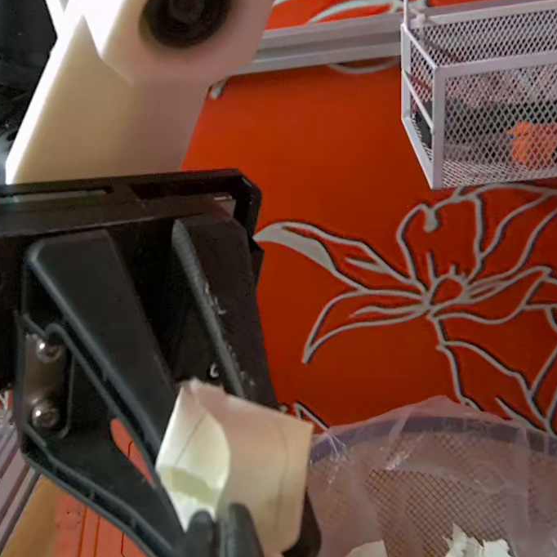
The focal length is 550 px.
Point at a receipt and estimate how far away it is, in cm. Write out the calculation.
Location: (235, 450)
Edge pixels: (162, 445), (305, 486)
Apparent size = √((305 - 162)² + (486 - 445)²) = 149 px
Physical size ≈ 2.8 cm
Distance from the camera = focal length × physical size / apparent size = 550 × 2.8 / 149 = 10.3 cm
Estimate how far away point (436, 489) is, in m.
0.302
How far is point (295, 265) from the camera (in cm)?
61.8
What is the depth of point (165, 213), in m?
0.151
